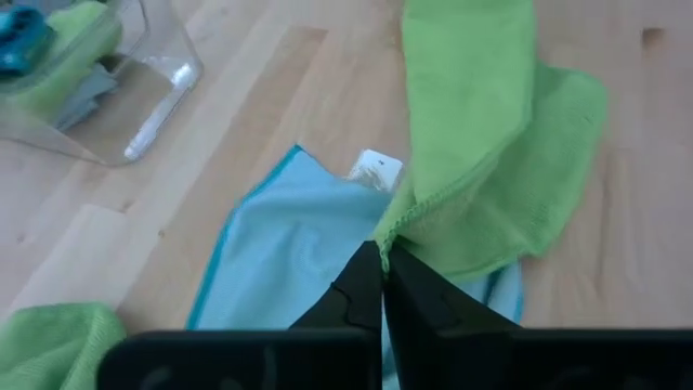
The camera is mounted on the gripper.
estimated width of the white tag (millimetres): 36
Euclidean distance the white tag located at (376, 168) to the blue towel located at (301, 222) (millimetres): 73
